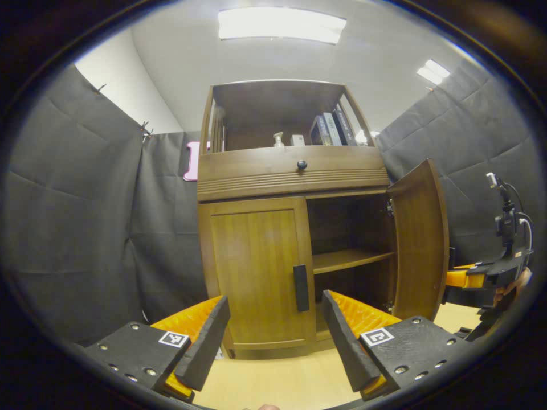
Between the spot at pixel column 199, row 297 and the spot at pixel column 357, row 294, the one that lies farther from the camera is the spot at pixel column 199, row 297.
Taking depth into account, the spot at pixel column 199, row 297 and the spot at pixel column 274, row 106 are 1.29 metres apart.
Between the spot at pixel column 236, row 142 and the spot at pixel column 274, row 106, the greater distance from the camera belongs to the spot at pixel column 236, row 142.
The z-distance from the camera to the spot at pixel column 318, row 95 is 0.76 metres.
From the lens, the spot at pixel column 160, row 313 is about 0.75 metres away.
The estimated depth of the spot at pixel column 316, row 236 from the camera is 0.81 metres.
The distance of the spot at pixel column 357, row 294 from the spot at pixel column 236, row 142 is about 1.11 metres.
